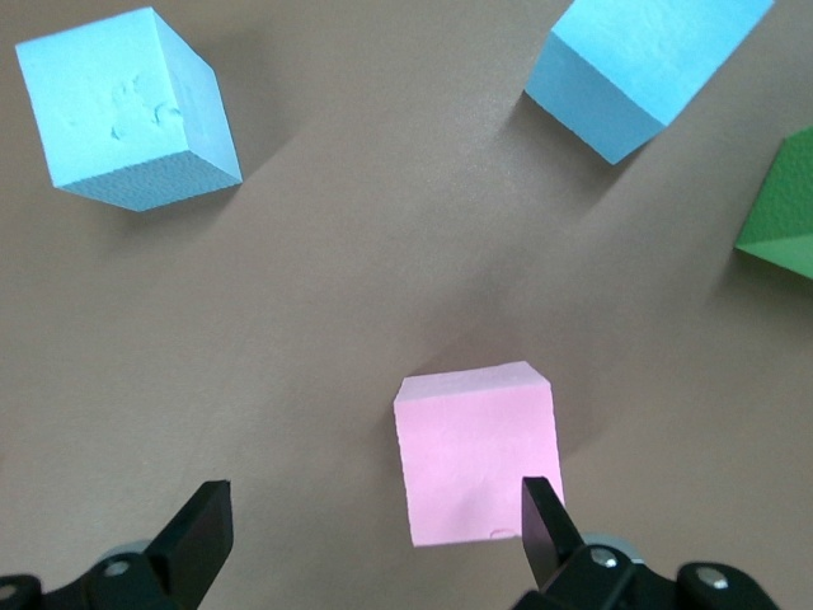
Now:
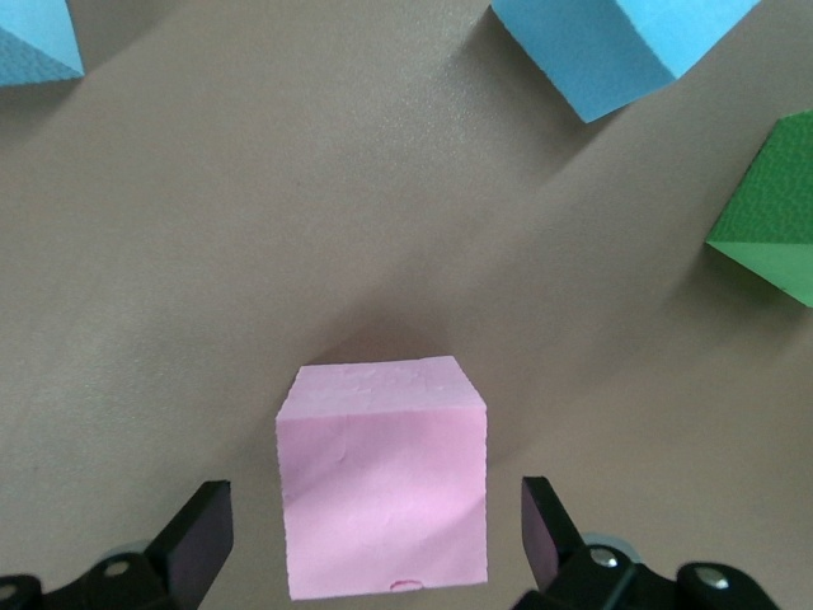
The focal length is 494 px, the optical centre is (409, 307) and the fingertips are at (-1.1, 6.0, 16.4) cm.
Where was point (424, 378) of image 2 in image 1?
[502, 374]
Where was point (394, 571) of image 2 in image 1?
[491, 521]
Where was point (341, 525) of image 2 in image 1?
[447, 484]
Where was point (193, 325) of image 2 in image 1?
[322, 352]
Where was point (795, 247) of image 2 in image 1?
[803, 239]
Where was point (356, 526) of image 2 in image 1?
[458, 485]
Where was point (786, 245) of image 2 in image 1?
[797, 238]
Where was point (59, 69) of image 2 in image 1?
[227, 179]
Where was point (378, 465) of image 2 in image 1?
[471, 435]
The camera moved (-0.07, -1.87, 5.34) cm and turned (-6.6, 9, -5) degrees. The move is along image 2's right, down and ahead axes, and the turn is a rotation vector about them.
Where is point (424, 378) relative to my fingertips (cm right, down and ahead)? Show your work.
Match in image 1: (502, 374)
Lens distortion: small
Corrected for the turn = (502, 374) rotated by (6.6, -9, 5) degrees = (419, 320)
Parallax in y = 320 - 378 = -58 px
Pixels from centre = 320 - 307 = 13 px
Depth = (focal length * move down - pixels from centre * move ahead) / parallax = (494 * (-1.87) - 13 * 5.34) / (-58) = (-923.78 - 69.42) / (-58) = -993.2 / (-58) = 17.1 cm
Right of the camera = (x - centre x) * depth / focal length = (424 - 409) * 17.1 / 494 = 0.5 cm
Down from the camera = (y - centre y) * depth / focal length = (378 - 307) * 17.1 / 494 = 2.5 cm
Offset = (right, down, depth) - fingertips = (0.5, 2.5, 17.1) - (-1.1, 6.0, 16.4) = (1.6, -3.5, 0.7) cm
Between the fingers? no
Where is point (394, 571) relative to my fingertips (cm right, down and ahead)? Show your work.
Match in image 1: (491, 521)
Lens distortion: small
Corrected for the turn = (491, 521) rotated by (6.6, -9, 5) degrees = (395, 457)
Parallax in y = 457 - 571 = -114 px
Pixels from centre = 457 - 307 = 150 px
Depth = (focal length * move down - pixels from centre * move ahead) / parallax = (494 * (-1.87) - 150 * 5.34) / (-114) = (-923.78 - 801) / (-114) = -1724.78 / (-114) = 15.1 cm
Right of the camera = (x - centre x) * depth / focal length = (394 - 409) * 15.1 / 494 = -0.5 cm
Down from the camera = (y - centre y) * depth / focal length = (571 - 307) * 15.1 / 494 = 8.1 cm
Offset = (right, down, depth) - fingertips = (-0.5, 8.1, 15.1) - (-1.1, 6.0, 16.4) = (0.6, 2.1, -1.3) cm
Between the fingers? no
